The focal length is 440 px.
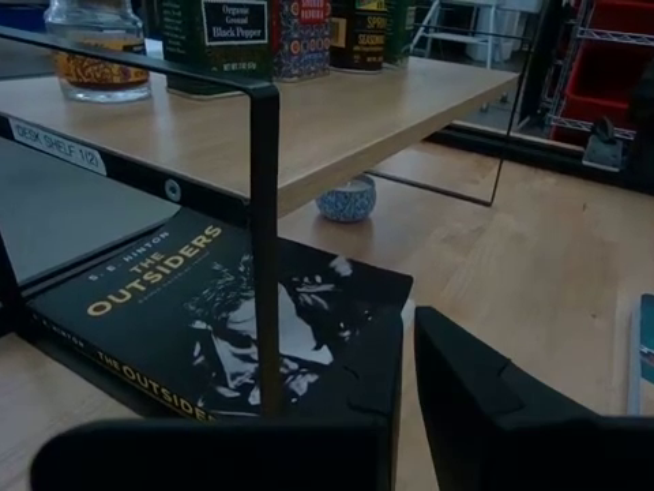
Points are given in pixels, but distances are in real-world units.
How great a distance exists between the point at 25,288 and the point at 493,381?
0.32 meters

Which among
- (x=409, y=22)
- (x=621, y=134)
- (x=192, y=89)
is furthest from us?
(x=621, y=134)

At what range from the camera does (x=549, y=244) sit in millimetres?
428

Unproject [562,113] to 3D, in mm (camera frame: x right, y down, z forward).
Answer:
(969, -542, 1731)

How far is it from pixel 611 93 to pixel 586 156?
54.24 inches

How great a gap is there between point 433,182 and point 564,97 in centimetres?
151.1

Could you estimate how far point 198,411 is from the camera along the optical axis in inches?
8.78

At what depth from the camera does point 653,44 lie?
1.49 m

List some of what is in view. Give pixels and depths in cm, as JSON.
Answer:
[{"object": "small blue-and-white bowl", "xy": [344, 201], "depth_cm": 44.1}]

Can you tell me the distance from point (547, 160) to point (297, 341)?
53.5cm

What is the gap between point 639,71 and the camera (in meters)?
1.58

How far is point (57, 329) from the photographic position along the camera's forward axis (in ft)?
0.91

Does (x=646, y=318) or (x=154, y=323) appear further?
(x=646, y=318)

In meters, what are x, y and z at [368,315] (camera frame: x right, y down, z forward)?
(0.026, 0.044, 0.274)

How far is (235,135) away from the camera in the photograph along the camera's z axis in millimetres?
185

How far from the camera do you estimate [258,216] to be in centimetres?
13.0

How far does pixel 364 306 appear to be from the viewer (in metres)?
0.28

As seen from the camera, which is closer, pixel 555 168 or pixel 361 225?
pixel 361 225
